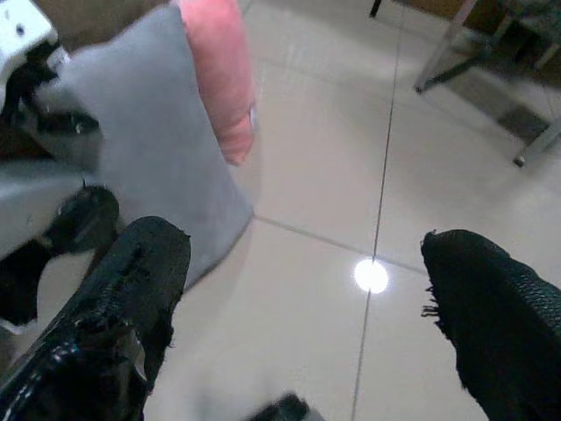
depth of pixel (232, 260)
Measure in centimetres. 69.2 centimetres
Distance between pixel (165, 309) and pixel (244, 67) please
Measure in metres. 0.703 metres
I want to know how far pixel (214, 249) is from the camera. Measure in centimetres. 67.3 centimetres
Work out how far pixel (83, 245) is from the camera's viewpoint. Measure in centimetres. 42.4 centimetres
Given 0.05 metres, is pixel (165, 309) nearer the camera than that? no
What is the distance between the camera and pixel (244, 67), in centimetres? 71.2 centimetres
